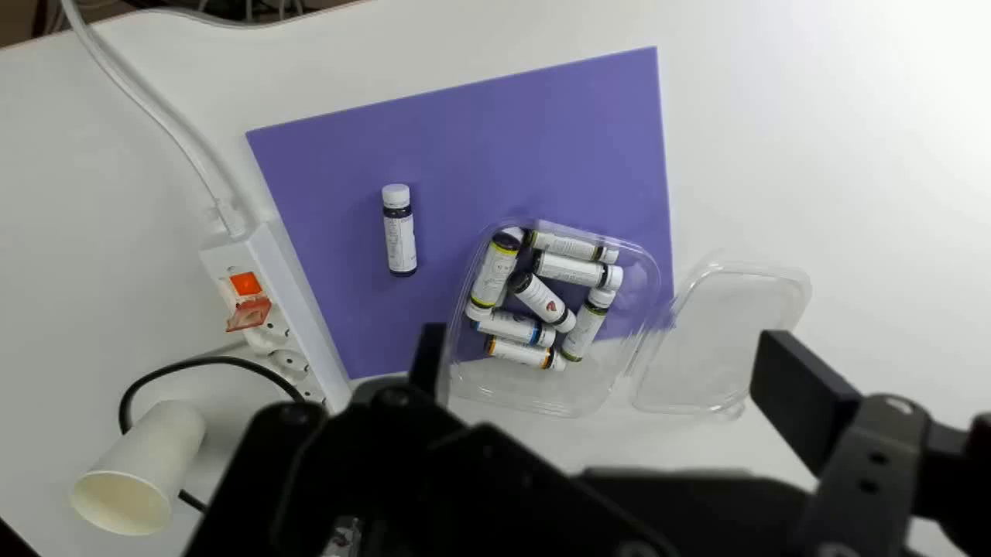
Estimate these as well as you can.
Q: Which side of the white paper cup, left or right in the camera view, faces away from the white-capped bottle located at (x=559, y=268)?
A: Left
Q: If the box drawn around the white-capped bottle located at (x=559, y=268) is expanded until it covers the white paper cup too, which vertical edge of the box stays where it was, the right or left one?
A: Right
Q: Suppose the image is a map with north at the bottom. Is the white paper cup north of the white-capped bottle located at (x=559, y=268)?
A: Yes
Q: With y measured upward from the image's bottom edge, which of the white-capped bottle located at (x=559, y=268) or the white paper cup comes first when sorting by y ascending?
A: The white paper cup
